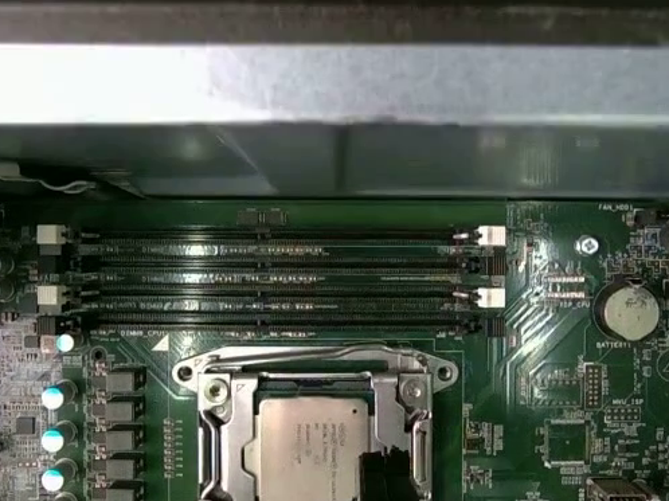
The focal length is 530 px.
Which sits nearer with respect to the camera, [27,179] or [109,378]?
[27,179]

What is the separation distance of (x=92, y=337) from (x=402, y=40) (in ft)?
0.602

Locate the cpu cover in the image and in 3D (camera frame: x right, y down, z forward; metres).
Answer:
(226, 451), at (-0.038, 0.071, 0.188)

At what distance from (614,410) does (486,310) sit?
0.216 ft

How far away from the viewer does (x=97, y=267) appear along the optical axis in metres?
0.190

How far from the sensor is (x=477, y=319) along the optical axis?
0.182 metres

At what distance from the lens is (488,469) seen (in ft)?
0.634

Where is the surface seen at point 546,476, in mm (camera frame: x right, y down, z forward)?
(78, 83, 193)

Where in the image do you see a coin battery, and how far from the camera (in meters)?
[626,312], 0.187 meters

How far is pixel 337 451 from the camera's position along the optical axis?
0.608 ft

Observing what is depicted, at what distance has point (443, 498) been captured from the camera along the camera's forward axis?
19.3 centimetres

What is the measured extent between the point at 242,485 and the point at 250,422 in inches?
0.89

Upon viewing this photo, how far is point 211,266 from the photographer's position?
19.3 centimetres

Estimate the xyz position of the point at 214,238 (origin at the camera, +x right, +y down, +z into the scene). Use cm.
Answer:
(-4.3, -0.4, 19.3)

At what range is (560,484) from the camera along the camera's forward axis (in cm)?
19.3

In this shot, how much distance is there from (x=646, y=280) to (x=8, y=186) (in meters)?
0.226

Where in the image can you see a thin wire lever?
(305, 355)

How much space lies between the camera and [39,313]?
0.636 feet

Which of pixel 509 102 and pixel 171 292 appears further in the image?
pixel 171 292

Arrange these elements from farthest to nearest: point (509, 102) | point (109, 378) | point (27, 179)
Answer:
point (109, 378) > point (27, 179) > point (509, 102)
